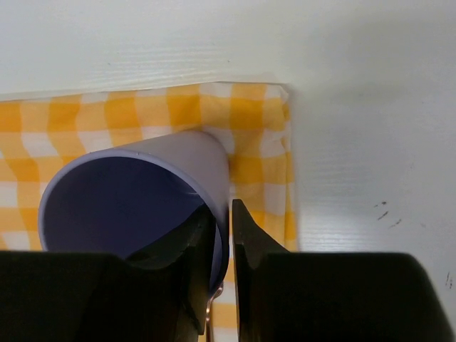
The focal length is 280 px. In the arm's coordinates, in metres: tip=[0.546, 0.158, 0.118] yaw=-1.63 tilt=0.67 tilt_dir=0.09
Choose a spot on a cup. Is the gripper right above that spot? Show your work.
Cup: pixel (119, 197)
Where the gripper would land: (240, 170)
Gap right in the image ≈ -0.068 m
Gap up in the image ≈ -0.003 m
Image right, in the arm's axes = (cos(yaw), sin(yaw)) = (cos(-1.63), sin(-1.63)) = (-0.059, -0.998)
Image up, in the arm's axes = (-sin(yaw), cos(yaw)) = (0.998, -0.059)
Move = gap right × image right + gap up × image up = -0.068 × (-0.059, -0.998) + (-0.003) × (0.998, -0.059) = (0.001, 0.068) m
Target = tip + move = (0.546, 0.158) + (0.001, 0.068) = (0.547, 0.226) m
Distance to move = √(0.001² + 0.068²) = 0.068 m
Lined up (within 0.02 m)? 0.068 ≥ 0.02, so no
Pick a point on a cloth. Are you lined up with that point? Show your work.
Cloth: pixel (46, 132)
Where the gripper would land: (240, 170)
Gap right in the image ≈ -0.168 m
Gap up in the image ≈ 0.032 m
Image right, in the arm's axes = (cos(yaw), sin(yaw)) = (cos(-1.63), sin(-1.63)) = (-0.059, -0.998)
Image up, in the arm's axes = (-sin(yaw), cos(yaw)) = (0.998, -0.059)
Move = gap right × image right + gap up × image up = -0.168 × (-0.059, -0.998) + 0.032 × (0.998, -0.059) = (0.042, 0.166) m
Target = tip + move = (0.546, 0.158) + (0.042, 0.166) = (0.588, 0.324) m
Distance to move = √(0.042² + 0.166²) = 0.171 m
Lined up (within 0.02 m)? 0.171 ≥ 0.02, so no
